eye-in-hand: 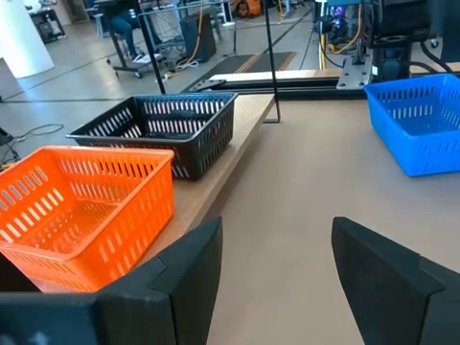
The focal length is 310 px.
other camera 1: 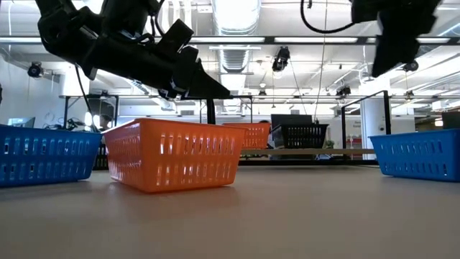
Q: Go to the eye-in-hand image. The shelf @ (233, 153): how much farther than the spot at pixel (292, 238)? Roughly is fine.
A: Roughly 7 cm.
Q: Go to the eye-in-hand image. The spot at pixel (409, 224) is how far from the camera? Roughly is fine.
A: Roughly 27 cm.
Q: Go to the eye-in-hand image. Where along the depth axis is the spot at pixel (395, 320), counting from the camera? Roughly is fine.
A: Roughly 7 cm.
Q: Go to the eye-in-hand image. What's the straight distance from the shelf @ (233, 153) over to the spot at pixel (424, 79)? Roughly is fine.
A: Roughly 27 cm.
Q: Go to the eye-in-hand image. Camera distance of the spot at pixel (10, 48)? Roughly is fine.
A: Roughly 468 cm.
